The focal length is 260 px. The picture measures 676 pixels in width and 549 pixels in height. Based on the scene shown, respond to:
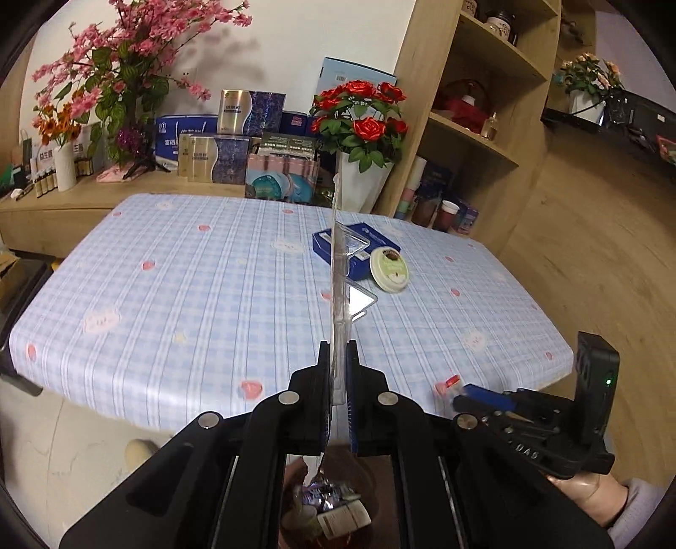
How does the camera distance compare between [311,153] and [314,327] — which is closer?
[314,327]

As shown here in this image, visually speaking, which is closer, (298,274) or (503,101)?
(298,274)

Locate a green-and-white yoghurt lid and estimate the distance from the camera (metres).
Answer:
(389, 275), 0.458 metres

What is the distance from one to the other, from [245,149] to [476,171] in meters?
0.894

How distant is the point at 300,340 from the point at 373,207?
2.042 ft

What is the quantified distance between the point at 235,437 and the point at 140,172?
1.104 meters

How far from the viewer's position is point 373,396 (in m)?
0.081

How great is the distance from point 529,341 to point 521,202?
1.934 ft

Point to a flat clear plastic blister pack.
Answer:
(338,270)

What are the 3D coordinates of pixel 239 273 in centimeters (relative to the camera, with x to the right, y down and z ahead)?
(-16.1, -1.2, 41.2)

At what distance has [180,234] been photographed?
0.457 metres

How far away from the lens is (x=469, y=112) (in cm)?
72.1

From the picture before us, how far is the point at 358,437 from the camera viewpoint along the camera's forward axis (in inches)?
2.50

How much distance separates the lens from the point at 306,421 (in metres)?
0.071

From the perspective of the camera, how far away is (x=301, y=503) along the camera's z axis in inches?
16.29

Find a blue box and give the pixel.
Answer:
(359, 249)

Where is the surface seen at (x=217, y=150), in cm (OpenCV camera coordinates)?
(-38.4, -42.4, 70.6)

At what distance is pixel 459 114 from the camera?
2.402 feet

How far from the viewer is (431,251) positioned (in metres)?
0.670

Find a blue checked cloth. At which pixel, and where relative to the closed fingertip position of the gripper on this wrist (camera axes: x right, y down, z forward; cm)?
(190, 296), offset (-21.7, -1.2, 21.4)

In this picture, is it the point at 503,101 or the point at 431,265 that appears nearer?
the point at 431,265
